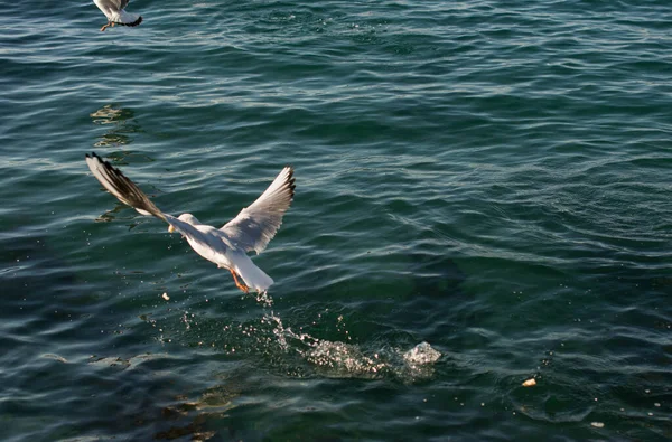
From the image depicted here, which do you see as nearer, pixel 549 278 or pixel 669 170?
pixel 549 278

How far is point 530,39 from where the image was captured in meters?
17.4

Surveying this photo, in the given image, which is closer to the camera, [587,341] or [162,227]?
[587,341]

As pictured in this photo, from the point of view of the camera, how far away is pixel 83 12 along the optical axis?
832 inches

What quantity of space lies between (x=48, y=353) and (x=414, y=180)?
18.3ft

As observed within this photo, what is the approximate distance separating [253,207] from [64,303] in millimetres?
2478

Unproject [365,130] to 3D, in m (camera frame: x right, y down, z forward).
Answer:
(0.48, -1.46, 13.48)

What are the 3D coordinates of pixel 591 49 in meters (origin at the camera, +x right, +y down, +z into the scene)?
(5.11, -3.42, 16.72)

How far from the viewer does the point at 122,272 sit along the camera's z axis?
10.1 metres

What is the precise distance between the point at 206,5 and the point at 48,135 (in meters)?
7.65

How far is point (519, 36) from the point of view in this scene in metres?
17.7

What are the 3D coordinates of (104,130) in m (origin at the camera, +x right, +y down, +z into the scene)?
(-3.93, -1.54, 14.21)

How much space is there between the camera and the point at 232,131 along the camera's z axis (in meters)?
13.8

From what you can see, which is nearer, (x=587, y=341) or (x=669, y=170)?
(x=587, y=341)

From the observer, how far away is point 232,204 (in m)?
11.4

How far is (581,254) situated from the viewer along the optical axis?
9.74m

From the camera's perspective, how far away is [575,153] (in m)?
12.4

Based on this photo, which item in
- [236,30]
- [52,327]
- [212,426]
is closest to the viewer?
[212,426]

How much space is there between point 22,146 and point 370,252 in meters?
6.74

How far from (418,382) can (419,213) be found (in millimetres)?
3684

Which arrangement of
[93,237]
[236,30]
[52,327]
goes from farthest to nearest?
1. [236,30]
2. [93,237]
3. [52,327]

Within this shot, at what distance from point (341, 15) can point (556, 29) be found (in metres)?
4.77

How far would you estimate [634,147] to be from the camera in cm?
1251
